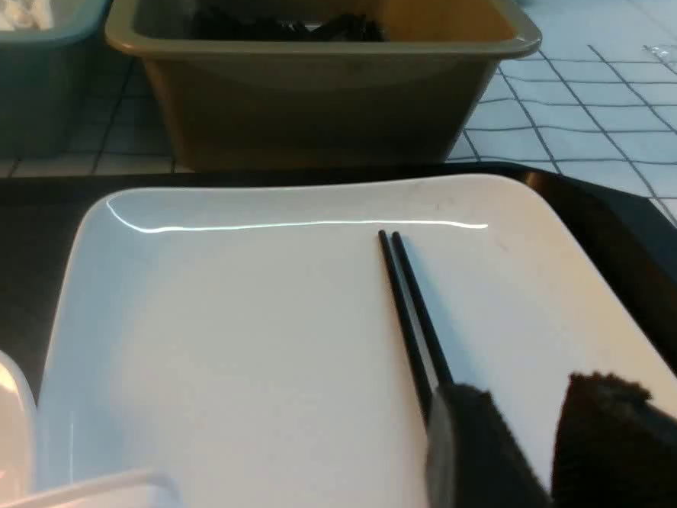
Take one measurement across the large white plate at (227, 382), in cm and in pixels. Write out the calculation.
Real size ≈ 25.9 cm
Edge pixels: (47, 361), (644, 336)
Size in the image = √((644 − 47)² + (361 − 336)²) = 598 px
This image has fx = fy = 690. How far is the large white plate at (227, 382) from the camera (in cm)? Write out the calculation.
Distance from the camera = focal length × real size / size in the image = 690 × 25.9 / 598 = 29.9 cm
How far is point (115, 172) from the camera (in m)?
0.435
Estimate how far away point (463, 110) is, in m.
0.401
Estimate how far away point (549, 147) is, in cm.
47.7
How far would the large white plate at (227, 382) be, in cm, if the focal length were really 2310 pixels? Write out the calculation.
Distance from the camera = focal length × real size / size in the image = 2310 × 25.9 / 598 = 100.0 cm
